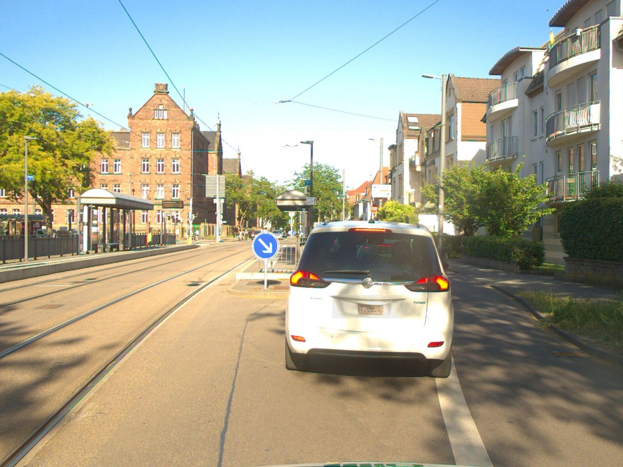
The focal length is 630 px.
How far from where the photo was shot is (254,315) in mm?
11383

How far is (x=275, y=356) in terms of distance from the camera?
779 centimetres

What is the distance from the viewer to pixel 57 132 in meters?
54.3

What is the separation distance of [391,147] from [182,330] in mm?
67110

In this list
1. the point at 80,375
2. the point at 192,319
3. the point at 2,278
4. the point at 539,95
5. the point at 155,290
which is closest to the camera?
the point at 80,375

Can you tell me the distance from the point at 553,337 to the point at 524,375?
315 cm

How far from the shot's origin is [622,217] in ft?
50.5

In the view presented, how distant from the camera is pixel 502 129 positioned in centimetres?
3780

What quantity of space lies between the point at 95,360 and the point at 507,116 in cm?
3332

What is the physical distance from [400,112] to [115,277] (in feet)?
172

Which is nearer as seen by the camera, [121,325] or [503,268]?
[121,325]

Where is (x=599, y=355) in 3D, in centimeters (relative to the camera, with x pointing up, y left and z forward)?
(-157, -390, 835)

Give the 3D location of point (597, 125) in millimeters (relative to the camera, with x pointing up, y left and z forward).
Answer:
(4233, -11751, 25310)

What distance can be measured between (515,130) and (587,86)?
8830 millimetres

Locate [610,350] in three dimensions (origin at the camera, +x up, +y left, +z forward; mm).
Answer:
(-1482, -3954, 8150)

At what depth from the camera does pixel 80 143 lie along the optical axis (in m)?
56.7

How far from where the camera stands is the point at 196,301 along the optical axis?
1390 centimetres

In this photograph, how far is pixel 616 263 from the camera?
16.0 meters

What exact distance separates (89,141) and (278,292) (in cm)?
4837

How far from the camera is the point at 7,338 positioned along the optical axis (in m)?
9.10

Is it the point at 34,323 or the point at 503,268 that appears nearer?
the point at 34,323

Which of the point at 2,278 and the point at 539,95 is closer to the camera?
the point at 2,278

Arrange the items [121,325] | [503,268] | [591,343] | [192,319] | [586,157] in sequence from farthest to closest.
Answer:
[586,157] > [503,268] > [192,319] > [121,325] > [591,343]
